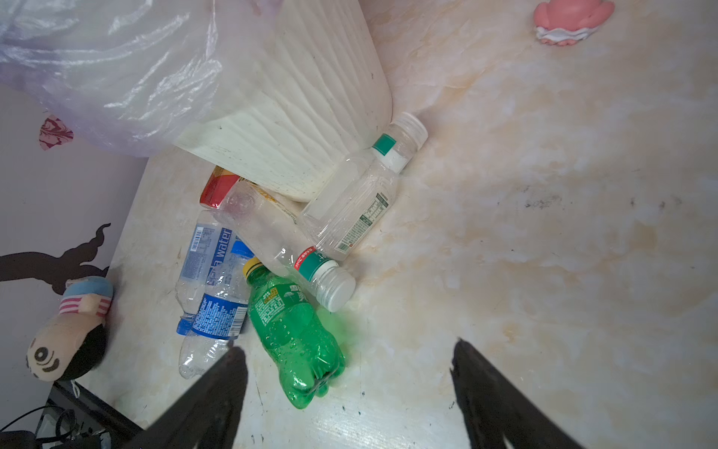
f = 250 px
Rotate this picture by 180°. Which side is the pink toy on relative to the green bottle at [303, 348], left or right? left
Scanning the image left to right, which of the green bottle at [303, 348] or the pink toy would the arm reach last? the pink toy
